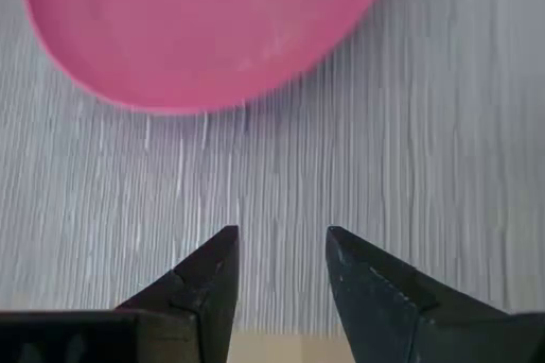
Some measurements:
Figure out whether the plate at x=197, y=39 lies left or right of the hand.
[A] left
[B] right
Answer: A
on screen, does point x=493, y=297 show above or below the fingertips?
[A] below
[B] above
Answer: A
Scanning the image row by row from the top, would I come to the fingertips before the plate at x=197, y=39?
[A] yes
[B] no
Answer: B
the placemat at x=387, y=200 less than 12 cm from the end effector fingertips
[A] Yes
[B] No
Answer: A
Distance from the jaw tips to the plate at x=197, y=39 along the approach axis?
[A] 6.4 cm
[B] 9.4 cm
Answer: B
